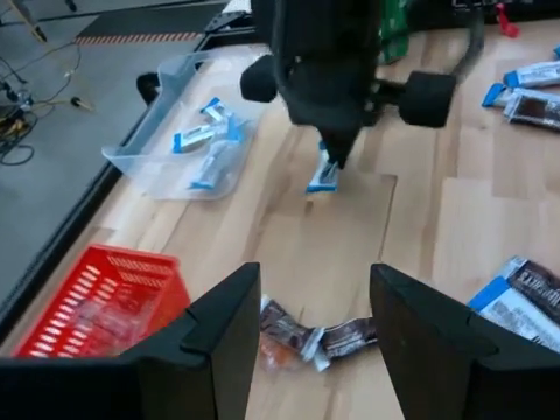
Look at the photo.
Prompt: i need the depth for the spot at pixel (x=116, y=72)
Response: 2.705 m.

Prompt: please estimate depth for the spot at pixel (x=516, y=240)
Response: 0.312 m.

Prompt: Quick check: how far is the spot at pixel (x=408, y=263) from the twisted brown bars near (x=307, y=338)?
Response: 0.111 m.

